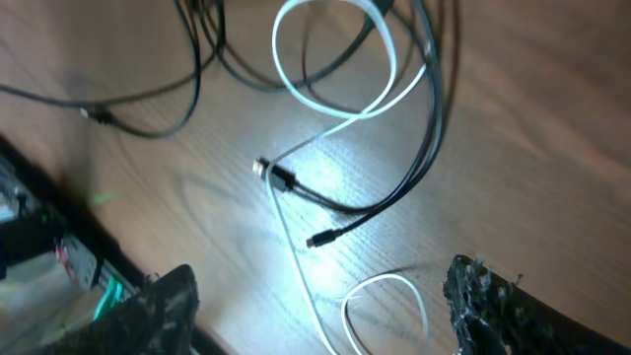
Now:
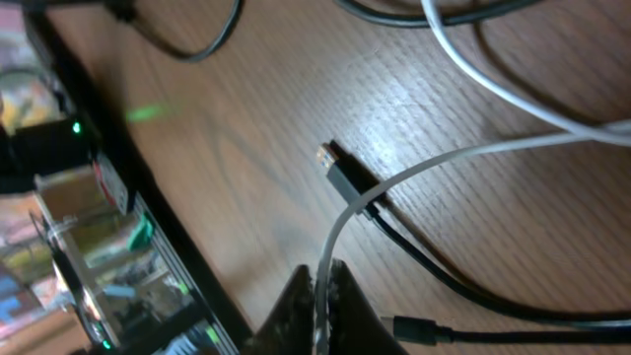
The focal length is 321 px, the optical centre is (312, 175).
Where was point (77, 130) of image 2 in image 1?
[45, 219]
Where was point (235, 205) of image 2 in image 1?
[200, 232]
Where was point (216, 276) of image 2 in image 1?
hidden
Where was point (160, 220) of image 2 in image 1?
[128, 278]
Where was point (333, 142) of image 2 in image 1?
[261, 157]
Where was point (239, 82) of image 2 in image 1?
[197, 142]
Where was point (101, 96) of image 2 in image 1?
[62, 190]
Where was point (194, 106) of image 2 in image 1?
[163, 169]
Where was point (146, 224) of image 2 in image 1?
[113, 287]
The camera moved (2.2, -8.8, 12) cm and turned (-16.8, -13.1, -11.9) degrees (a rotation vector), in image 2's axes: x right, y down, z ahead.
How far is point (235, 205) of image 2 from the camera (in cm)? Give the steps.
Same point in image 1: (200, 232)
Lens distortion: small
With the camera's turn undone = (200, 232) rotated by (16.8, 13.1, 11.9) degrees = (278, 121)
Shift in y = 121 - 205 = -84 px
Pixels from centre = 121 - 175 = -54 px
Depth = (focal length · move down - pixels from centre · move ahead) / shift = (321 · (-8.8) - (-54) · 12) / (-84) = (-2824.8 - (-648)) / (-84) = -2176.8 / (-84) = 25.9 cm
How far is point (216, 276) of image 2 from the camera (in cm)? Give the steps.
Same point in image 1: hidden, so can't triangulate
Depth by eye ≈ 34.4 cm
